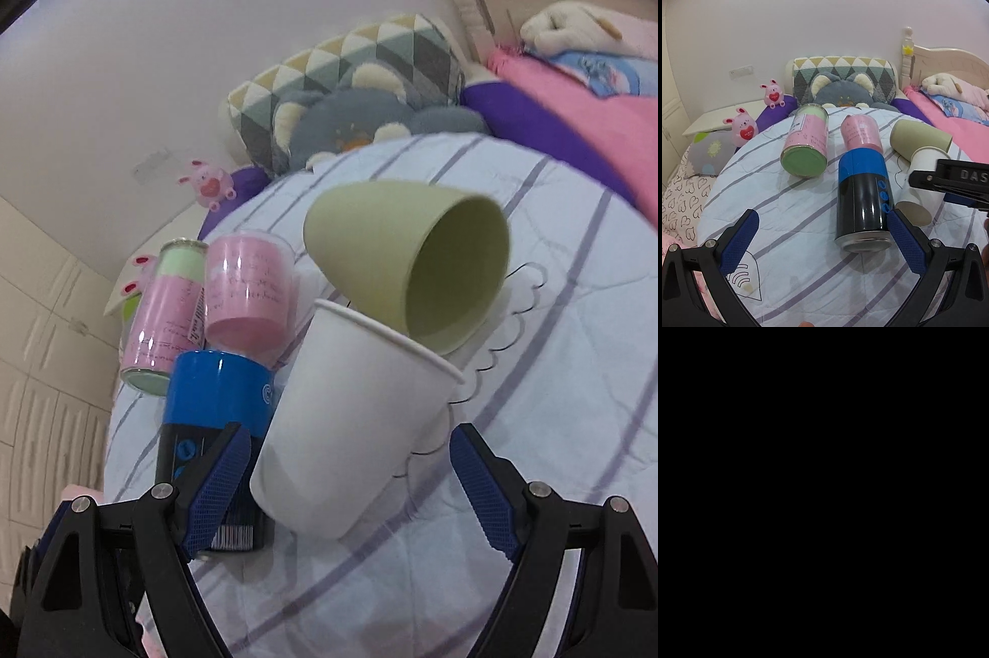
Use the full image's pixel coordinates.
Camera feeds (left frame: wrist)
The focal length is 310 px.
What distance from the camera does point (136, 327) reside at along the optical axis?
0.215 metres

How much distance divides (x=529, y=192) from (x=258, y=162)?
0.874 m

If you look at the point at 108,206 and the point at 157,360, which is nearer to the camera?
the point at 157,360

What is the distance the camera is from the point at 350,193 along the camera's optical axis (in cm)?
15.1

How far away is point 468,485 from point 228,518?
0.111m

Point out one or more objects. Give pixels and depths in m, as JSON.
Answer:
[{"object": "olive green cup", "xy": [405, 268], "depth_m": 0.106}, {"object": "white paper cup", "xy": [355, 430], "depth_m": 0.104}]

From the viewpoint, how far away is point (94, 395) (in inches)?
56.08

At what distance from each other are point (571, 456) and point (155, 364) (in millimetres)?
255

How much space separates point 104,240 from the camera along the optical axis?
4.501 feet

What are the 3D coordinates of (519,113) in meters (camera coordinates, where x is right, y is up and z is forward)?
(0.368, 0.443, 0.424)

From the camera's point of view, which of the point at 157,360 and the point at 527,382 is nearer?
the point at 527,382

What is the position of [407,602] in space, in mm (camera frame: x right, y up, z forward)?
(34, -126, 99)

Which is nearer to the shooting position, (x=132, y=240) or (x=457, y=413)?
(x=457, y=413)

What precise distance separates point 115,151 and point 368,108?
108.1 centimetres

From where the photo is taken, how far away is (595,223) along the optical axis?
0.136 meters

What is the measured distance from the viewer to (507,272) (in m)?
0.155

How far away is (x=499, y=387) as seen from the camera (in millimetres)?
131

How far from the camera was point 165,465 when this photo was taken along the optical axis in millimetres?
134
